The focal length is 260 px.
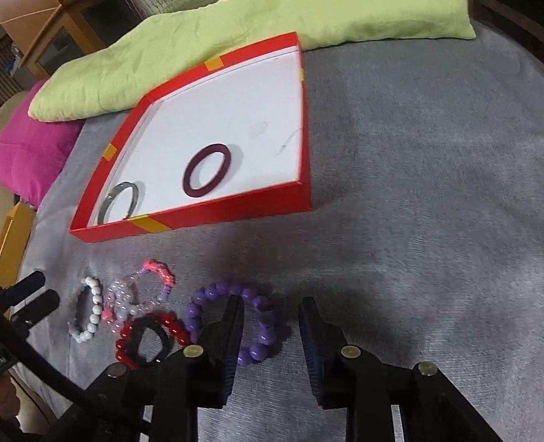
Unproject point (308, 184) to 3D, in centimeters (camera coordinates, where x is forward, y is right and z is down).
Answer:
(15.9, 2.3, -2.3)

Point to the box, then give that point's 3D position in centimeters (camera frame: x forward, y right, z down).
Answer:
(223, 218), at (17.6, -3.4, -0.2)

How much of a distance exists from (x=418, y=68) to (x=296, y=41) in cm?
14.4

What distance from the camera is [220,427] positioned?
11.0cm

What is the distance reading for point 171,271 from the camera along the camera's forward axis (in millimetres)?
176

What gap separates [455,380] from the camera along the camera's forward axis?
8.4 centimetres

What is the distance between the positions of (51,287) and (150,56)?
0.392 m

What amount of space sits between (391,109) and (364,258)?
0.139m

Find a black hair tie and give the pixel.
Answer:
(147, 338)

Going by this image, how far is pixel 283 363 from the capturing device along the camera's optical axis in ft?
0.394

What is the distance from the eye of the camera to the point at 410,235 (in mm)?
132

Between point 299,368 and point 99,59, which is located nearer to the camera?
point 299,368

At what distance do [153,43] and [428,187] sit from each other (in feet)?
1.573

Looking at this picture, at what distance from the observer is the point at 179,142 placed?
0.257m

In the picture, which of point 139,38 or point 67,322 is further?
point 139,38

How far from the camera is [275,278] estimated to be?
0.482 feet

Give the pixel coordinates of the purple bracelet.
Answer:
[205,296]

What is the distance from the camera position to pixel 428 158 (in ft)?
0.512

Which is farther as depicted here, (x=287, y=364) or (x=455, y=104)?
(x=455, y=104)

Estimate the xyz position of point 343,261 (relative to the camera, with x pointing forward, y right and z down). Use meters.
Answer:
(0.139, 0.040, 0.022)
